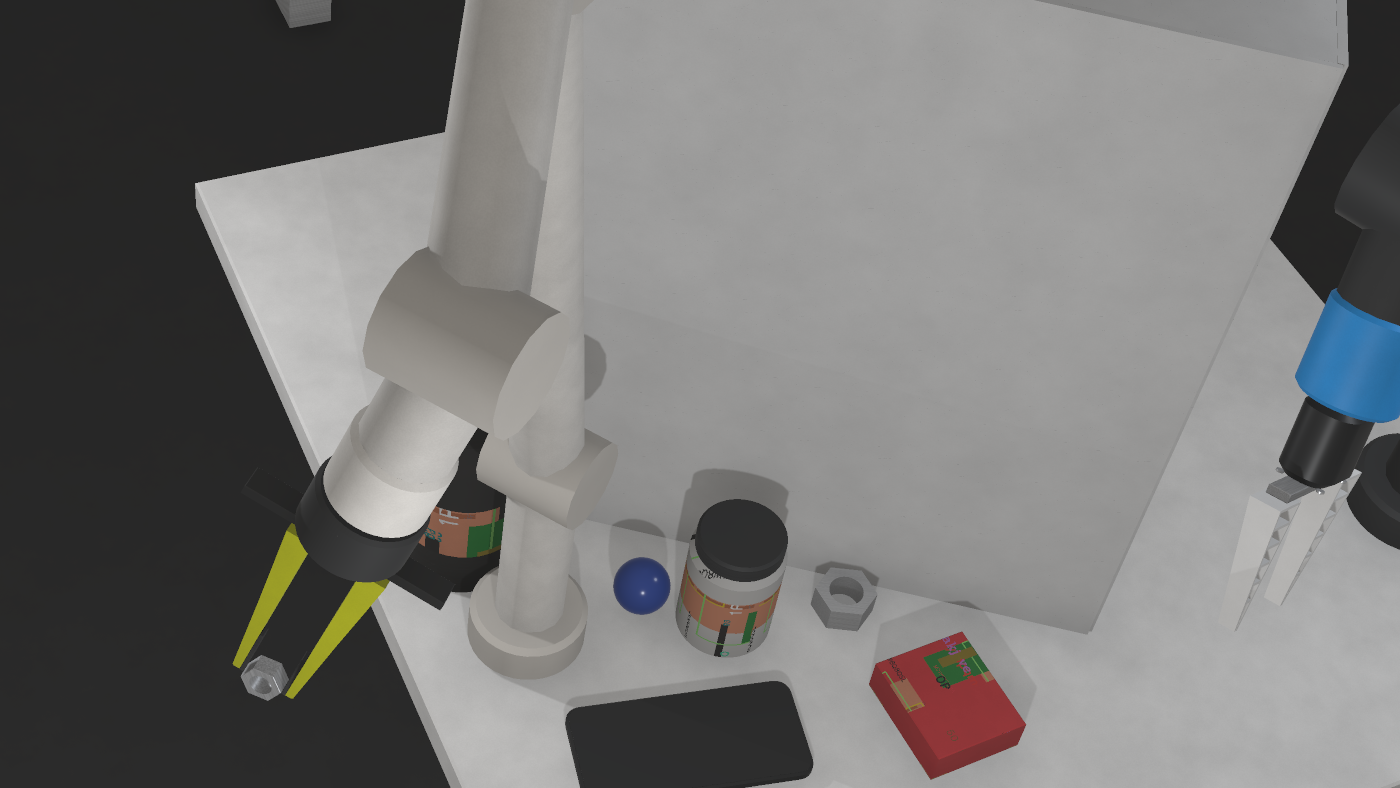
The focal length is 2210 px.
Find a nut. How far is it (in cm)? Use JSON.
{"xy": [850, 588], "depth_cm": 156.7}
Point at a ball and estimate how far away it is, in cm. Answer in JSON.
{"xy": [641, 585], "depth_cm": 151.1}
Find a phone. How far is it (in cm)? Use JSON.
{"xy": [691, 740], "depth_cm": 146.6}
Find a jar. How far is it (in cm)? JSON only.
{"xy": [732, 578], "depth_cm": 145.5}
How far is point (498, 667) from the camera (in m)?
1.482
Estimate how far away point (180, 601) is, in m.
2.389
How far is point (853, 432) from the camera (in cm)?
147.0
